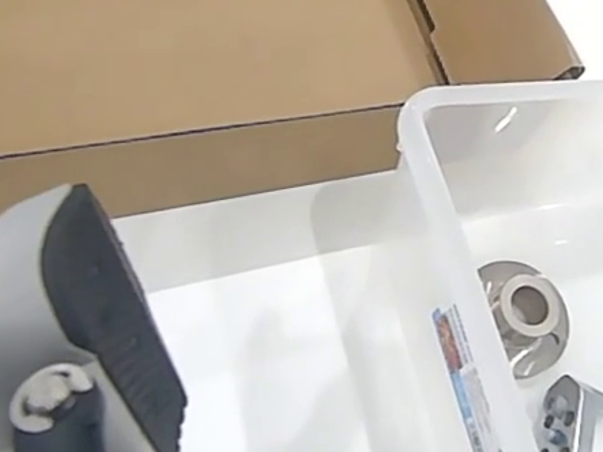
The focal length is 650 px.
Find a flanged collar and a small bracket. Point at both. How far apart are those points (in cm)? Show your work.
Flanged collar: pixel (520, 311), depth ≈ 30.3 cm
Small bracket: pixel (571, 425), depth ≈ 28.5 cm
Difference across the image ≈ 5.1 cm
Depth difference = 30.3 − 28.5 = 1.8 cm
Distance = √(difference across the image² + depth difference²) = √(5.1² + 1.8²) = 5.4 cm
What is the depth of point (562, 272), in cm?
33.8
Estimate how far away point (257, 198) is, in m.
0.305
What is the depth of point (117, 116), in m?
0.306
